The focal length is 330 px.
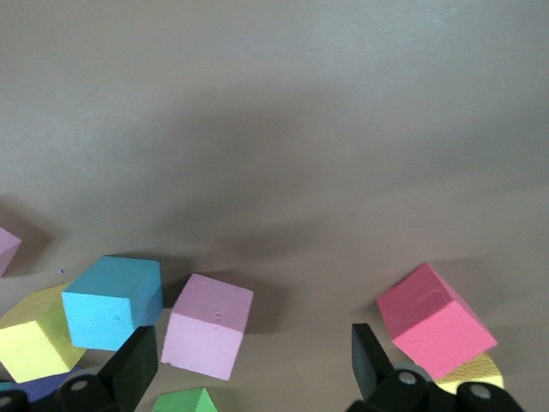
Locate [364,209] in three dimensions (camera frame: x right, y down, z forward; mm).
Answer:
(77, 1, 291)

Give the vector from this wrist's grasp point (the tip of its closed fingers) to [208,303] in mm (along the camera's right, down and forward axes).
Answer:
(-50, 26, 131)

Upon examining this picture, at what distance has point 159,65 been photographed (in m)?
0.259

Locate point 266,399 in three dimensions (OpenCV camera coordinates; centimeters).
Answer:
(-1.2, 22.4, 38.5)

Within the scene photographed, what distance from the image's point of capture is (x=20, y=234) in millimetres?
326

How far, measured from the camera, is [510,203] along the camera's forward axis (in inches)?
11.03

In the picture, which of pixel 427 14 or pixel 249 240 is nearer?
pixel 427 14

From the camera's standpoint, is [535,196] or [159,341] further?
[159,341]

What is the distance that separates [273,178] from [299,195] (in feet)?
0.089

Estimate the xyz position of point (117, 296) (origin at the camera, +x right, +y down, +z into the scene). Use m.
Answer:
(-0.130, 0.073, 0.271)

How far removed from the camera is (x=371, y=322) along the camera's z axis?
1.097ft

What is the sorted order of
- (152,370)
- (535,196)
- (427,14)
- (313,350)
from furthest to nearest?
(313,350), (535,196), (427,14), (152,370)

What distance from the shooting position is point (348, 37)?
0.798 feet

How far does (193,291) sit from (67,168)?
0.521 feet

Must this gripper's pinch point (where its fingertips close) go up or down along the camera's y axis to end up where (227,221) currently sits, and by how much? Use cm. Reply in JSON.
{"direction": "up", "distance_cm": 4.7}

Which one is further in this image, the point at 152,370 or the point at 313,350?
the point at 313,350

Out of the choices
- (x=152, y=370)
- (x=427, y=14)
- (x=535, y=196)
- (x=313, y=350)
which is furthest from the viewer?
(x=313, y=350)

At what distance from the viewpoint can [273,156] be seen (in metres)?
0.280

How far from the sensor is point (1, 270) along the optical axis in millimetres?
334

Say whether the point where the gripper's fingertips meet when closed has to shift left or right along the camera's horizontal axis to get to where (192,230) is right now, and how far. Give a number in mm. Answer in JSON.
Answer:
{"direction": "left", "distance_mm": 68}

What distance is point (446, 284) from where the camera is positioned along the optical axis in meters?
0.292

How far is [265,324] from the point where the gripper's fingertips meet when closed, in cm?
19.1

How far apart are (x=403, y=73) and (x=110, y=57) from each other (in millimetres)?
228

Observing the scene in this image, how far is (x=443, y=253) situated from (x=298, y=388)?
0.219m

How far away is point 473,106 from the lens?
0.254m

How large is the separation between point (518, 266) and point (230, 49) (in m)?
0.314

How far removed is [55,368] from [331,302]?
263mm
